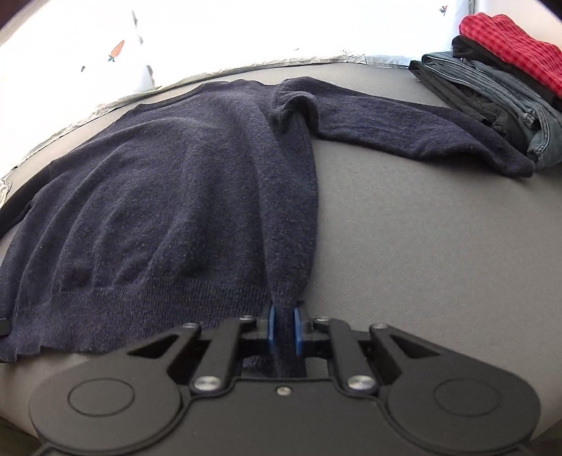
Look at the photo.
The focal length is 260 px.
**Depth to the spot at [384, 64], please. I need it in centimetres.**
51.2 cm.

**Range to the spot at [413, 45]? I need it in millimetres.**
470 mm.

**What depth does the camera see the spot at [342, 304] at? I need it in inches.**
6.5 in.

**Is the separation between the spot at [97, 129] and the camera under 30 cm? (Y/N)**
N.

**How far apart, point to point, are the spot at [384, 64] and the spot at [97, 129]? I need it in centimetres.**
71.2 cm.

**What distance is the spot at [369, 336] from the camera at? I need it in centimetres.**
8.7 cm.

